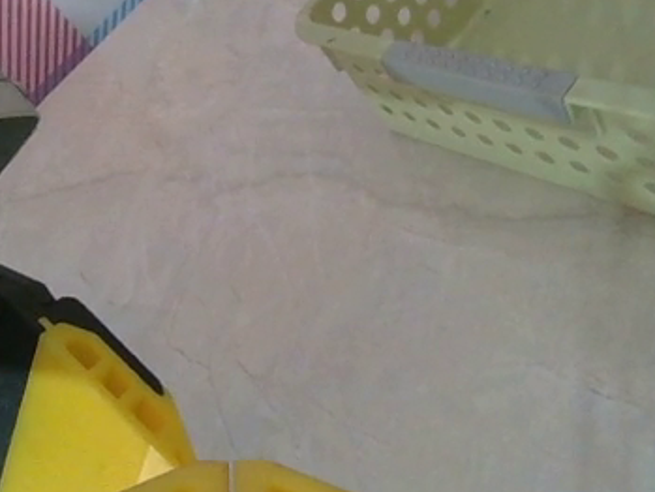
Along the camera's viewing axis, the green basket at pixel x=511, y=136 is 0.307 m out.
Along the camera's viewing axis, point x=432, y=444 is 0.285 m out.
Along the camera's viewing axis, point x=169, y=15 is 0.585 m out.
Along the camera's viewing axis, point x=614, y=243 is 0.299 m out.
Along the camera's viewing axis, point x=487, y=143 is 0.330 m out.
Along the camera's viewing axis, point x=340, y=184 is 0.385 m out.
